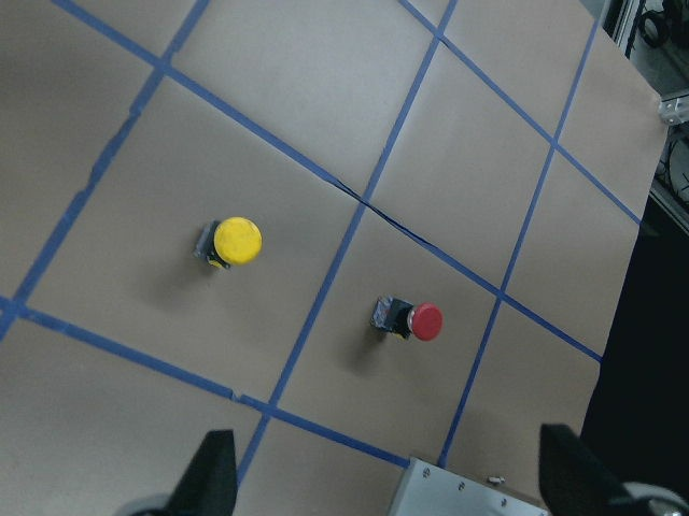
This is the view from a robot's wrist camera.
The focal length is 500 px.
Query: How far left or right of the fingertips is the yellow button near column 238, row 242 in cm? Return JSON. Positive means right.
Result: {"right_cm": -9.9}
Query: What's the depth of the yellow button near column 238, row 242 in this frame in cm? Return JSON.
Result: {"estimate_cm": 39.8}
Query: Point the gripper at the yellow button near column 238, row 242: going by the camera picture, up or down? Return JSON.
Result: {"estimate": "up"}
